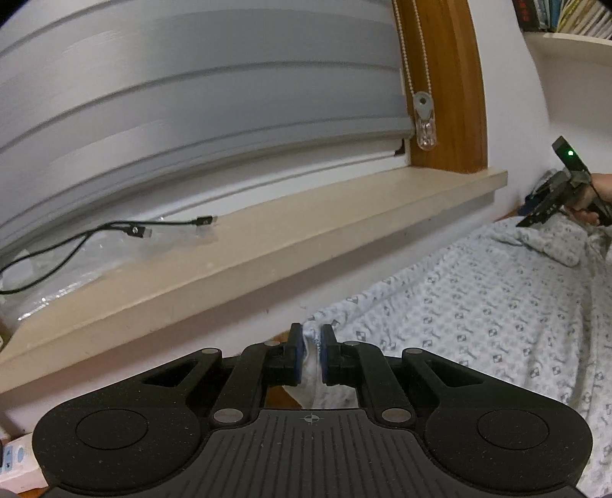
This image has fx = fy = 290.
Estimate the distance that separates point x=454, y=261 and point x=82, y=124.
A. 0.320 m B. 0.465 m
B
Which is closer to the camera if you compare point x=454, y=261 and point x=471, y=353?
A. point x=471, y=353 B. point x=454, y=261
A
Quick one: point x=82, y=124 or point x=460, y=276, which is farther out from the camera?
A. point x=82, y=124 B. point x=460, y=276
B
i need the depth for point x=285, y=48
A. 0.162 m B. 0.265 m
B
